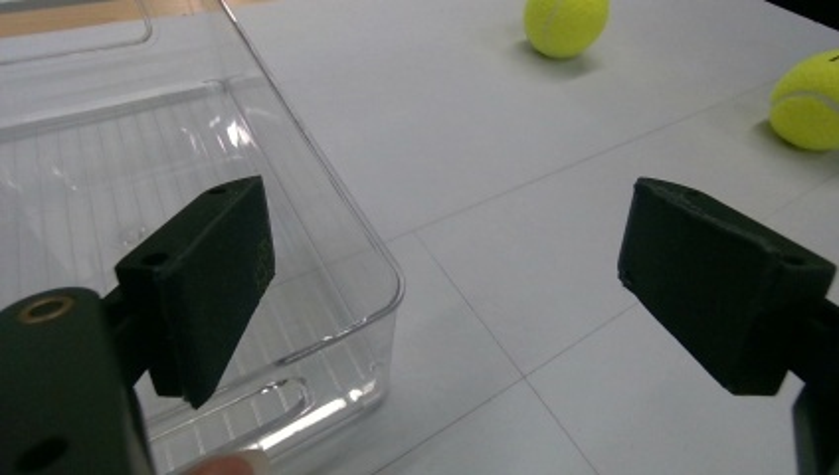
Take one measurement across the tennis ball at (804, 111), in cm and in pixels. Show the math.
Real span ≈ 5.8 cm
Opposite edges: (804, 60), (804, 147)
Span in pixels = 147 - 60 = 87 px
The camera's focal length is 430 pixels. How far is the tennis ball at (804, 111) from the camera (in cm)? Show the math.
Depth = focal length · real span / span in pixels = 430 · 5.8 / 87 = 28.7 cm
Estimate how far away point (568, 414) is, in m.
0.174
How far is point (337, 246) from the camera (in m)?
0.217
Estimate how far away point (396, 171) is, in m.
0.256
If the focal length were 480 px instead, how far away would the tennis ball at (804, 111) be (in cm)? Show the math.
Depth = focal length · real span / span in pixels = 480 · 5.8 / 87 = 32.0 cm
